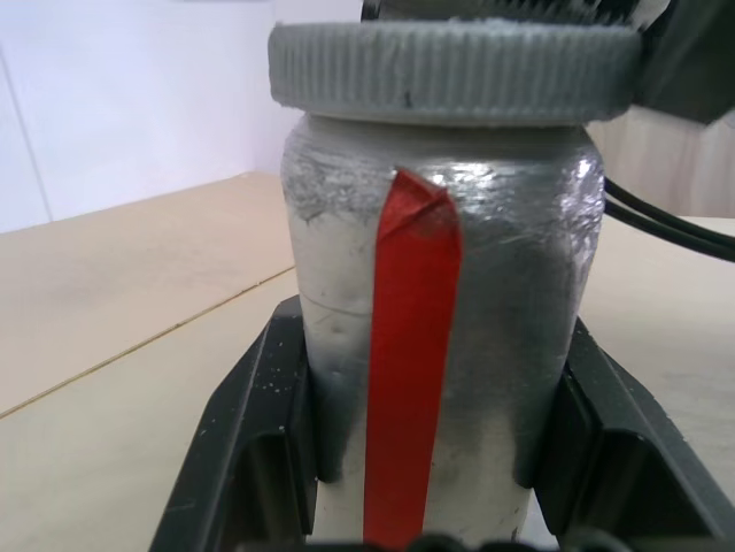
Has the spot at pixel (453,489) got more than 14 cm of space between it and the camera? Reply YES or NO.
NO
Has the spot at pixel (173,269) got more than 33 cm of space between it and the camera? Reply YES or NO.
YES
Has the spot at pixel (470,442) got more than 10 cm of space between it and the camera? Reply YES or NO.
NO
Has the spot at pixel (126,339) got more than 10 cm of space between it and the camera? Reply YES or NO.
YES
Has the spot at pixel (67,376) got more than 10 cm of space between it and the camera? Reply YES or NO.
YES
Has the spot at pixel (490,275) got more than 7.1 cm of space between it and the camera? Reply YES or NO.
NO
